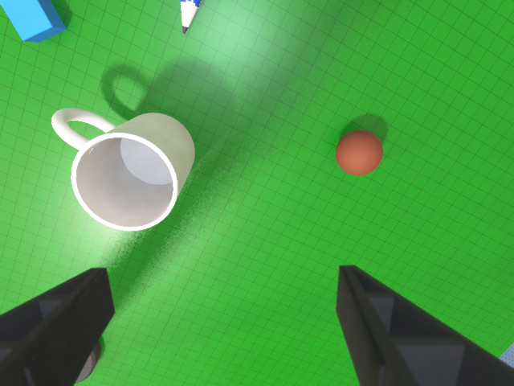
Which horizontal and vertical shift centers the end effector on the block? Reply in plain English.

Shift it 0.166 m left and 0.094 m up.

In the photo, does the ball appear to the left of the hand? Yes or no?

no

Give me the fingertip distance to the mug. Reply in plain English.

The gap is 0.270 m.

What planar nudge makes the fingers point straight at pixel (129, 30)? Reply in plain English.

Translate 0.102 m left and 0.088 m up.

Is the gripper lined up with pixel (233, 116) to within 0.044 m? Yes or no?

yes

Check the distance from my fingertips to pixel (106, 41). Reply in plain English.

That's about 0.283 m.

